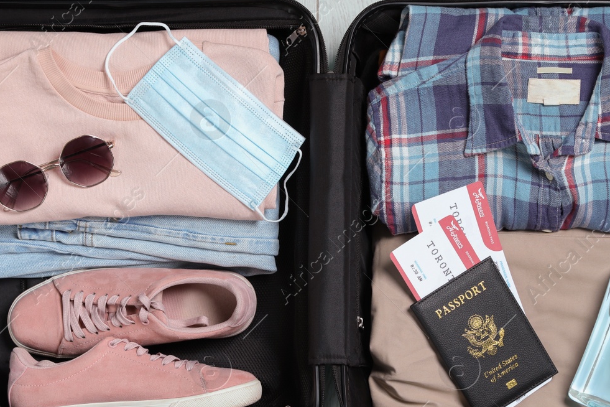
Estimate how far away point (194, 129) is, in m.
0.833
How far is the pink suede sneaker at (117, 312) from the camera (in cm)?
90.7
